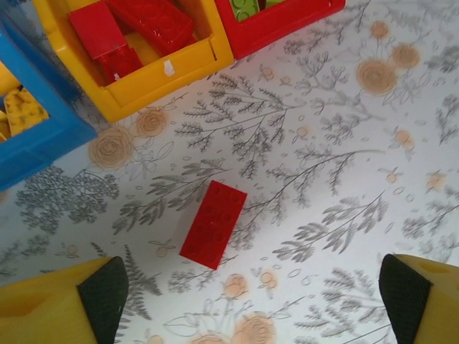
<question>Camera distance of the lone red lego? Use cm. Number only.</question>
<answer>23.0</answer>
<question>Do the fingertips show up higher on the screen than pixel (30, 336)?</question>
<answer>yes</answer>
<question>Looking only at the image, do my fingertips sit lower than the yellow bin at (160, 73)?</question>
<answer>yes</answer>
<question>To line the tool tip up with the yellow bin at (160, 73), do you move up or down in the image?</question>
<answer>up</answer>
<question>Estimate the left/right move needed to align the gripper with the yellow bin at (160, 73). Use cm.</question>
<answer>left: 7.3</answer>
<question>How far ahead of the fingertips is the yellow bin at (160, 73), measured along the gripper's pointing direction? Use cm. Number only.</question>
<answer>18.0</answer>
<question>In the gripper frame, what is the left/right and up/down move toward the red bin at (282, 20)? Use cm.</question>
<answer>right: 2.9 / up: 7.0</answer>
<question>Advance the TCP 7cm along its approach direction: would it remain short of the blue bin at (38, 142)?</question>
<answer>yes</answer>
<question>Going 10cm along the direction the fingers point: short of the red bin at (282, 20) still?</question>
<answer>yes</answer>
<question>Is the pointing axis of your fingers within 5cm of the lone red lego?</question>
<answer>no</answer>
